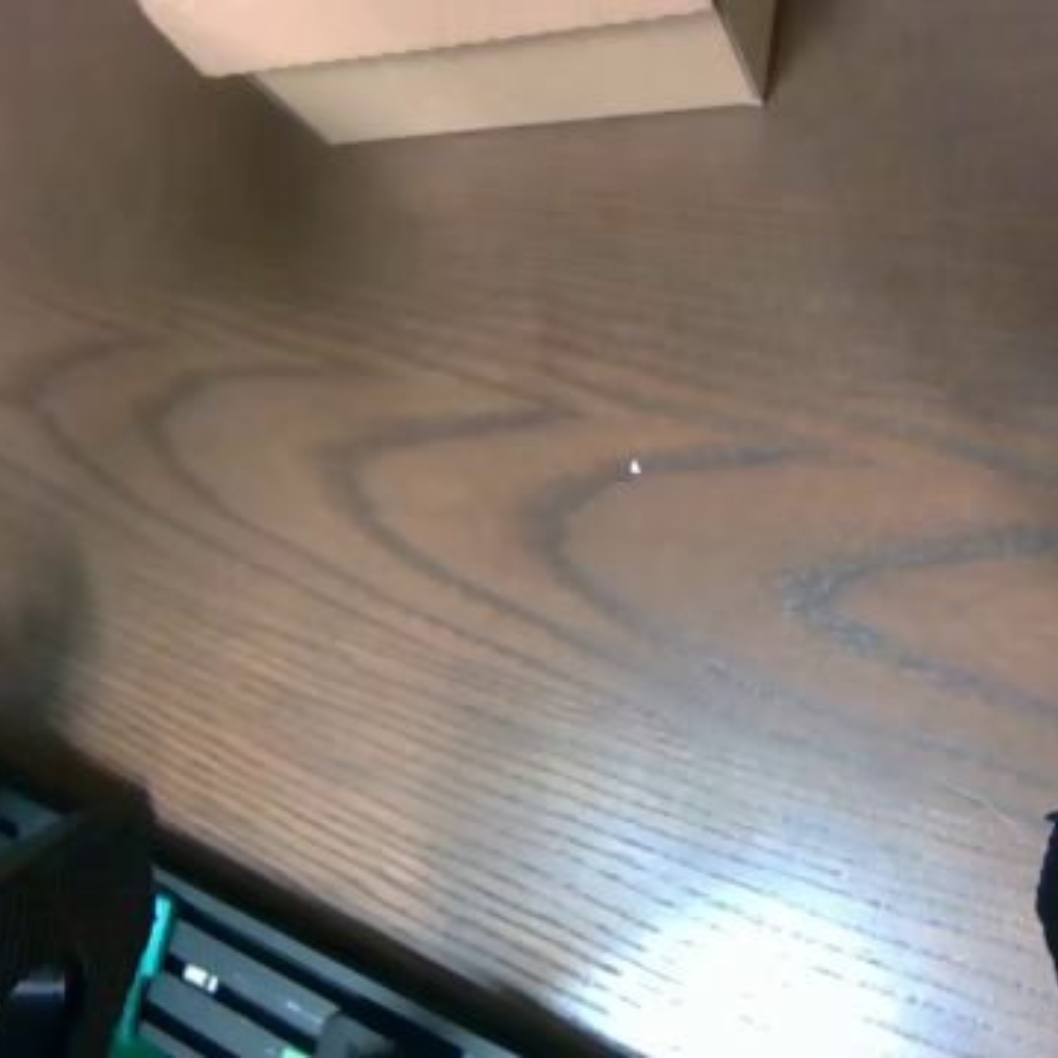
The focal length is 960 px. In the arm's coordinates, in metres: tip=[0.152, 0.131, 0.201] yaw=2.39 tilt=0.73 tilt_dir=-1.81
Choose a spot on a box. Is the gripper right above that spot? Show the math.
Box: pixel (389, 69)
Where the gripper would land: (871, 766)
Offset right in the picture ≈ -0.155 m
Offset up in the picture ≈ 0.248 m
Picture right, in the arm's axes = (cos(yaw), sin(yaw)) = (cos(2.39), sin(2.39)) = (-0.731, 0.683)
Picture up, in the arm's axes = (-sin(yaw), cos(yaw)) = (-0.683, -0.731)
Move = offset right · picture right + offset up · picture up = -0.155 · (-0.731, 0.683) + 0.248 · (-0.683, -0.731) = (-0.056, -0.287) m
Goal = tip + move = (0.152, 0.131) + (-0.056, -0.287) = (0.096, -0.156) m
Length of the move = √((-0.056)² + (-0.287)²) = 0.292 m
Lined up (within 0.02 m)? 0.292 ≥ 0.02, so no
